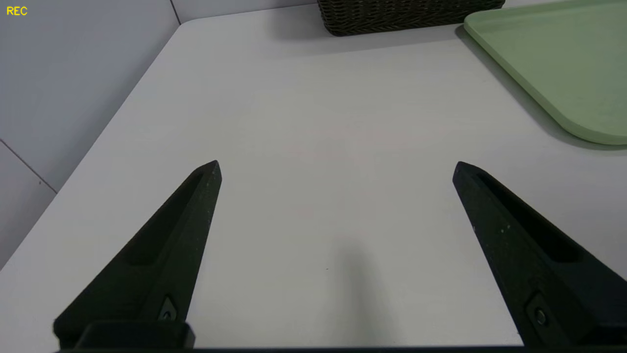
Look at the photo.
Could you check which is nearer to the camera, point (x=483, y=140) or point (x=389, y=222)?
Point (x=389, y=222)
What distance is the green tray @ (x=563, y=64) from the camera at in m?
0.318m
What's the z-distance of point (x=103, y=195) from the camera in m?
0.263m
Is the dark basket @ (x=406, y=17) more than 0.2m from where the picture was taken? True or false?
True
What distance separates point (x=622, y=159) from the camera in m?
0.225m
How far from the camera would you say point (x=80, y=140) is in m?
0.324m
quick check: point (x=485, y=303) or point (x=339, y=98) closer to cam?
Point (x=485, y=303)
